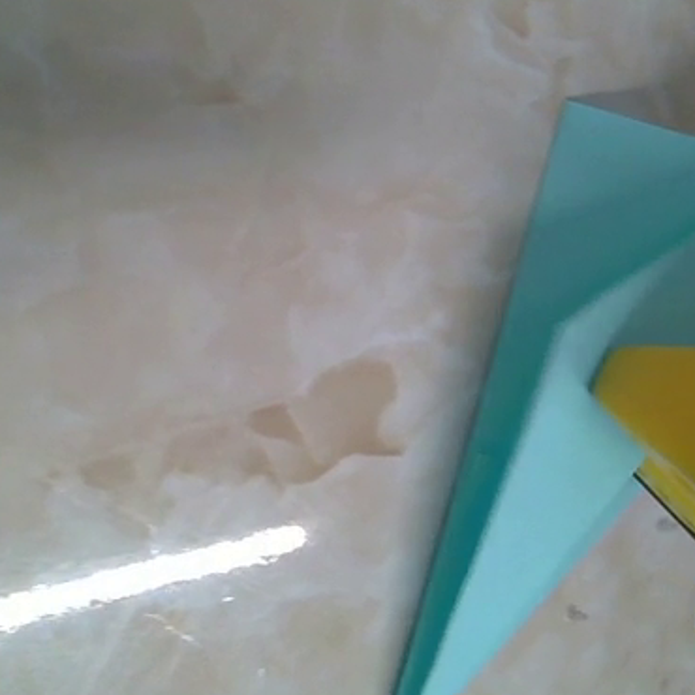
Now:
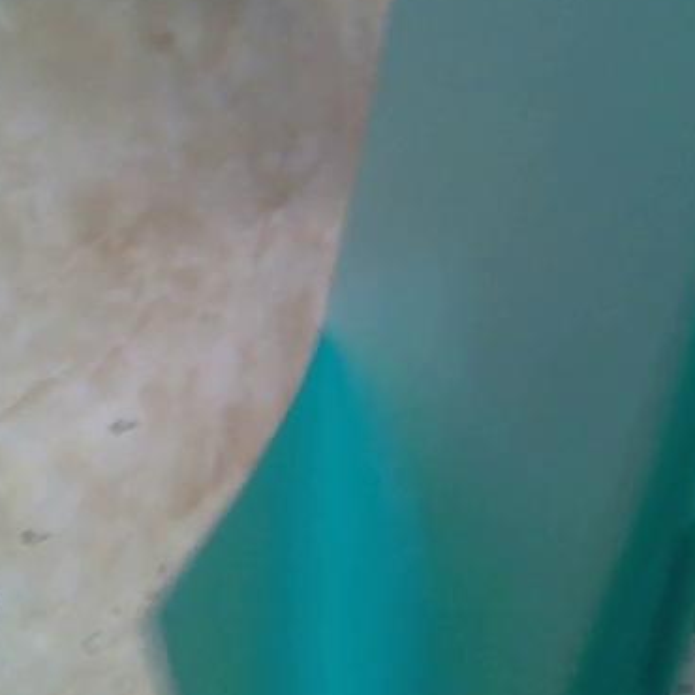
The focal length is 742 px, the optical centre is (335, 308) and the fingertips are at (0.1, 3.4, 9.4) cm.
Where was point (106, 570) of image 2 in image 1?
[620, 667]
